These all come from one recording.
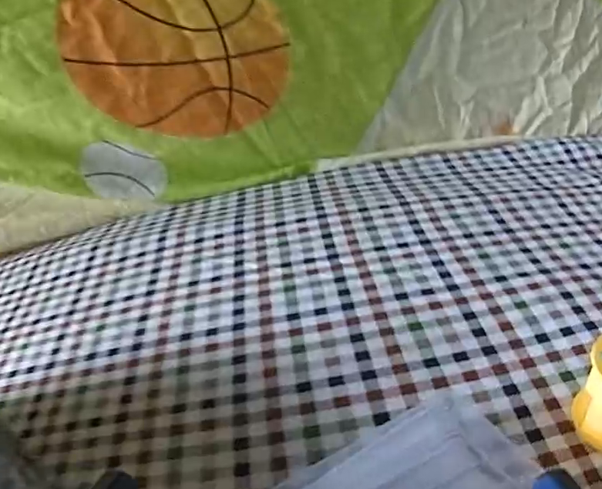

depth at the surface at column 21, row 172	32.7 centimeters
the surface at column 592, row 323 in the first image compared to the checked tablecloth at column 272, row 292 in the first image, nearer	the surface at column 592, row 323 in the first image
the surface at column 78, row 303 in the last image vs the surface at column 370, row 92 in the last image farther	the surface at column 370, row 92 in the last image
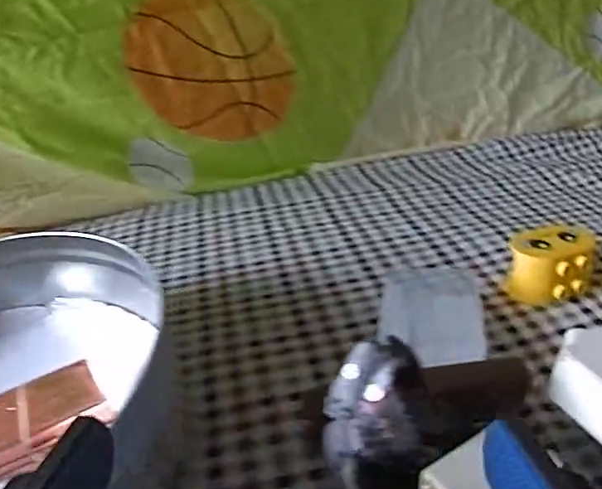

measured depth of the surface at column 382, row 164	53.6 centimeters
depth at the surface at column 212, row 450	20.7 centimeters
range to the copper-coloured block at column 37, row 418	20.0 centimeters
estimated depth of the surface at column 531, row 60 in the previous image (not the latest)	35.1 centimeters
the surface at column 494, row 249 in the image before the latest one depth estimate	26.0 centimeters
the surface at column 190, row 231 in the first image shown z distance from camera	32.6 centimeters
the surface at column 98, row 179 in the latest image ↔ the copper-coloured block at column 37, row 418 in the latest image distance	32.2 centimeters
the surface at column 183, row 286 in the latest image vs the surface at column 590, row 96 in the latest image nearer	the surface at column 183, row 286 in the latest image
